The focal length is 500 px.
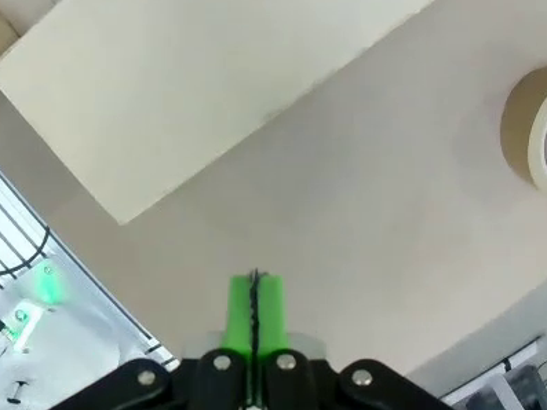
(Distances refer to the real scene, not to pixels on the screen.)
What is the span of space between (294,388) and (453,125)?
0.353 m

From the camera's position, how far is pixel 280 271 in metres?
0.438

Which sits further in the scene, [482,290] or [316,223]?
[482,290]

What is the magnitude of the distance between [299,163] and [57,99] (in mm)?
202

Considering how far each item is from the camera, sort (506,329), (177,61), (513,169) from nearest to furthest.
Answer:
1. (177,61)
2. (513,169)
3. (506,329)

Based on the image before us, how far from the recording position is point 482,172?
41.8 centimetres

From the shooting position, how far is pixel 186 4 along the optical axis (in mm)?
247

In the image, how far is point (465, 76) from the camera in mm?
382

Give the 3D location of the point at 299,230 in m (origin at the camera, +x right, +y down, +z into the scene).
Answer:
(0.023, 0.022, 0.423)

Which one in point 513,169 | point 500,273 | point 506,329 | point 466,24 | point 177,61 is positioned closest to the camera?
point 177,61

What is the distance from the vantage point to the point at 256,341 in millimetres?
119

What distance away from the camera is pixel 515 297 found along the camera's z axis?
1.575 ft

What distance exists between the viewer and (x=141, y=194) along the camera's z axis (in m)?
0.290

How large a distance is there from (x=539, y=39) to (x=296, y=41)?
257mm

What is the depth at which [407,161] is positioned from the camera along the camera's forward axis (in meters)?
0.407

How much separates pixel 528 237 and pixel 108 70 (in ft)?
1.364

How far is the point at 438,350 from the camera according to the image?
0.497 metres

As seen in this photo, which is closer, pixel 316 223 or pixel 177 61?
pixel 177 61

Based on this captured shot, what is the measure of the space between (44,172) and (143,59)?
0.179 metres

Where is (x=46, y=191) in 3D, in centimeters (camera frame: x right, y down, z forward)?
(-19.2, -0.9, 38.6)

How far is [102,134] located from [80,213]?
0.488ft

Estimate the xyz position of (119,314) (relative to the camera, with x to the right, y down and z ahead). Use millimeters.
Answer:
(-199, 146, 610)

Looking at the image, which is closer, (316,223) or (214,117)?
(214,117)
